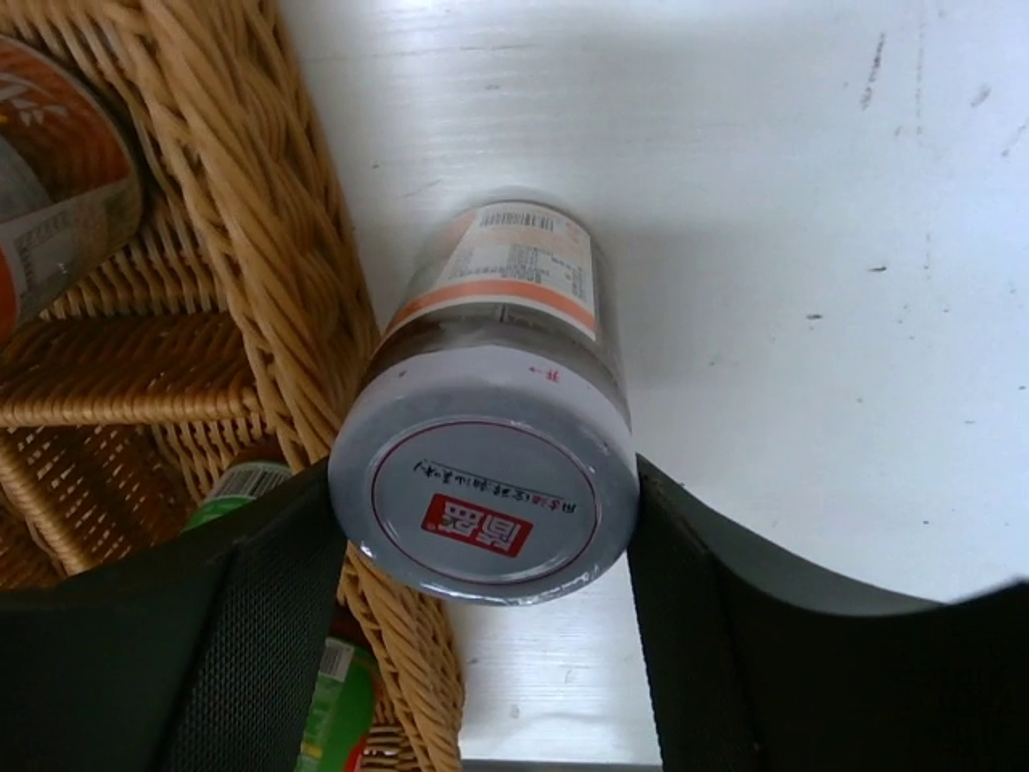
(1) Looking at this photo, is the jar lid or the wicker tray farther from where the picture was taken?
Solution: the wicker tray
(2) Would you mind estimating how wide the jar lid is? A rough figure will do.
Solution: approximately 6 centimeters
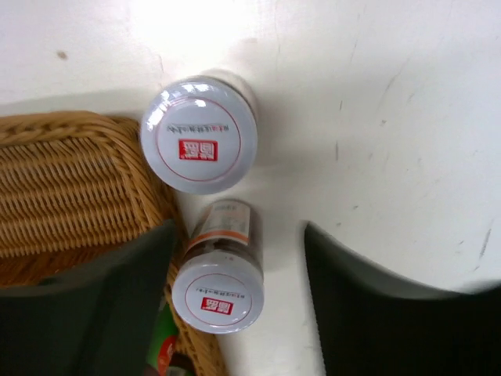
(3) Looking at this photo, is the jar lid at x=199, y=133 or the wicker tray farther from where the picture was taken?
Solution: the wicker tray
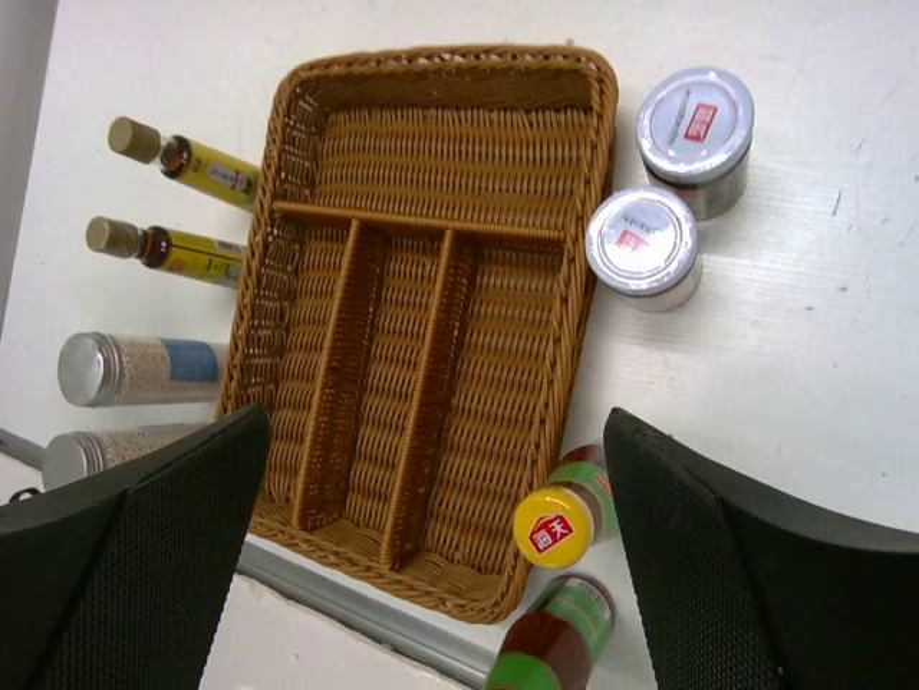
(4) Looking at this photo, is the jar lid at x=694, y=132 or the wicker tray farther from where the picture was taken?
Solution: the wicker tray
